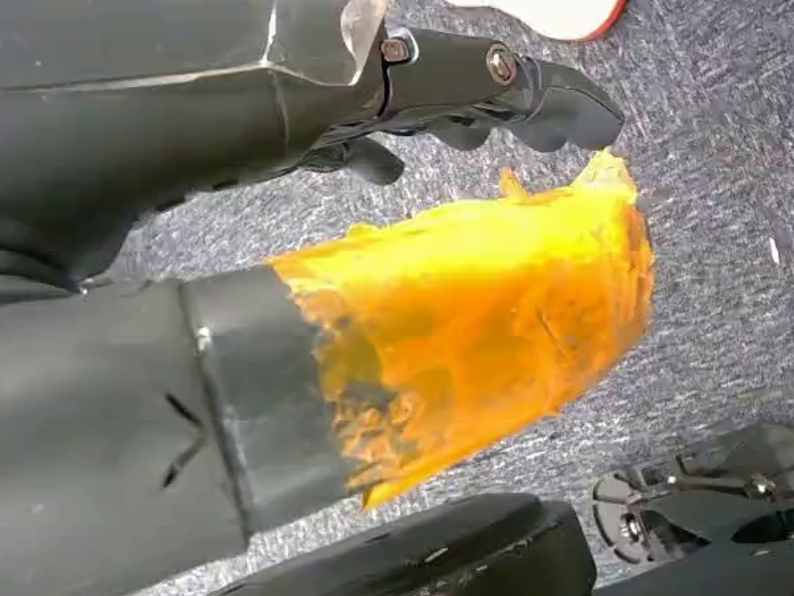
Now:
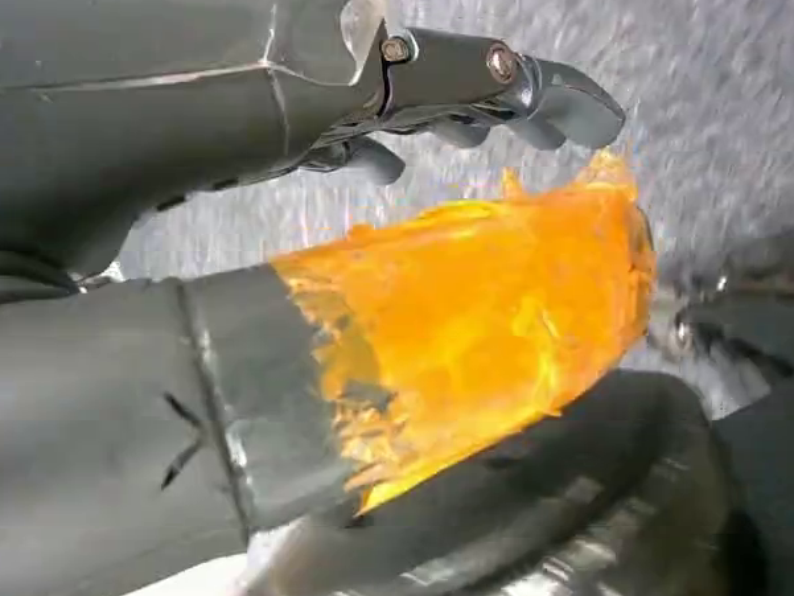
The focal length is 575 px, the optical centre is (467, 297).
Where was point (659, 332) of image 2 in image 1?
[612, 528]
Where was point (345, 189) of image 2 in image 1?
hidden
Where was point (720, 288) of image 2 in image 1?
[670, 483]
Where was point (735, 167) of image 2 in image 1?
[685, 369]
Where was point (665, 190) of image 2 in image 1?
[621, 385]
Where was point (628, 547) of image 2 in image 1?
out of view
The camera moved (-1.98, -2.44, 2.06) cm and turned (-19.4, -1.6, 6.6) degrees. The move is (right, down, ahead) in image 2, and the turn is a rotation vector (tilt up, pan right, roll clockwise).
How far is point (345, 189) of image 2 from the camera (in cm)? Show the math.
In image 1: hidden, so can't triangulate
Estimated depth ≈ 78.0 cm
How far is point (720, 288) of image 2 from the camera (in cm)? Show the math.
In image 1: (670, 483)
Lens distortion: small
With the camera's turn undone = (670, 483) rotated by (19.4, 1.6, -6.6) degrees = (688, 259)
Parallax in x = 688 - 720 = -32 px
Pixels from centre = 688 - 467 = 221 px
Depth = (focal length · move right - pixels from centre · move ahead) / parallax = (575 · (-1.98) - 221 · 2.06) / (-32) = (-1138.5 - 455.26) / (-32) = -1593.76 / (-32) = 49.8 cm
